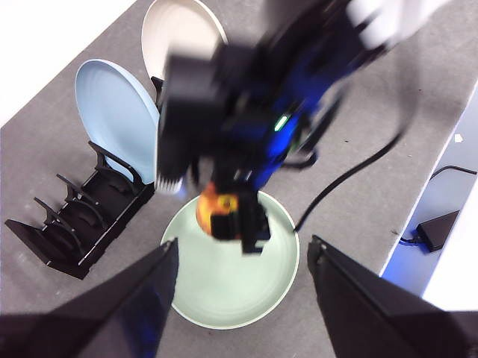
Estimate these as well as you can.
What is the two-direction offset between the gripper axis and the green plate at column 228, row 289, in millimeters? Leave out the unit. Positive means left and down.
(22, 231)
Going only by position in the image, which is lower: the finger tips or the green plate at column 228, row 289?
the green plate at column 228, row 289
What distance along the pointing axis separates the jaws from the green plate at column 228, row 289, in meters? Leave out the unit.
0.268
